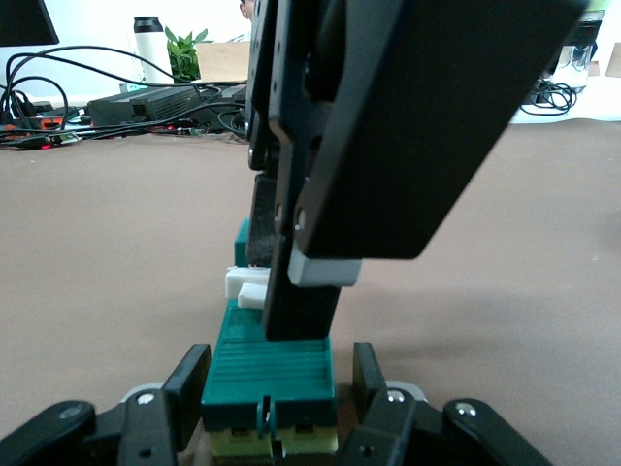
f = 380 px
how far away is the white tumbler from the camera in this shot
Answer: Approximately 88.2cm.
